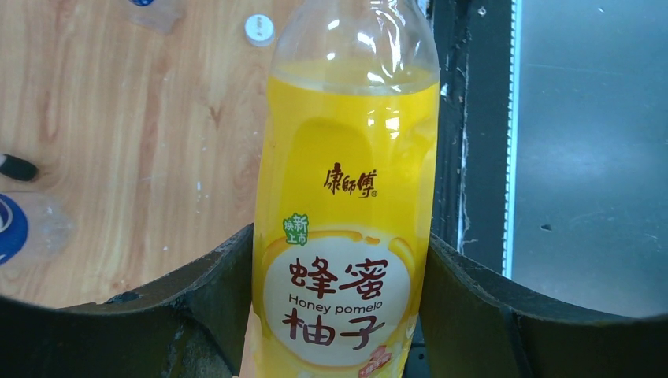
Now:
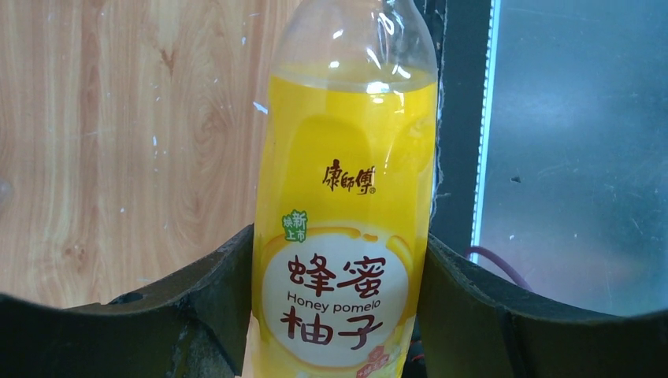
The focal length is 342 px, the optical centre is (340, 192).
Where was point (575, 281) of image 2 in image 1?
hidden
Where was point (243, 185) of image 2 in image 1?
hidden
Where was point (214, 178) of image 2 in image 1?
[249, 221]
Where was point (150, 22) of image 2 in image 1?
[202, 84]
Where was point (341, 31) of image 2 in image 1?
moved
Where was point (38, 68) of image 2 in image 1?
[109, 124]
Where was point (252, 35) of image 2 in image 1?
hidden
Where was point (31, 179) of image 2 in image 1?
[92, 219]
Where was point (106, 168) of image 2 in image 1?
[155, 210]
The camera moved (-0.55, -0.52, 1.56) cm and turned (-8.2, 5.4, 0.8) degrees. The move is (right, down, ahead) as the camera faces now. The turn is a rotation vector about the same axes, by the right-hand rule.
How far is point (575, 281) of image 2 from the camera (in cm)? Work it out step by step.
Same point in image 1: hidden, so can't triangulate
Estimated depth ~ 43.1 cm
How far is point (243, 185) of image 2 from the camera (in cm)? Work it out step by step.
Same point in image 1: hidden, so can't triangulate
Estimated depth ~ 33.3 cm
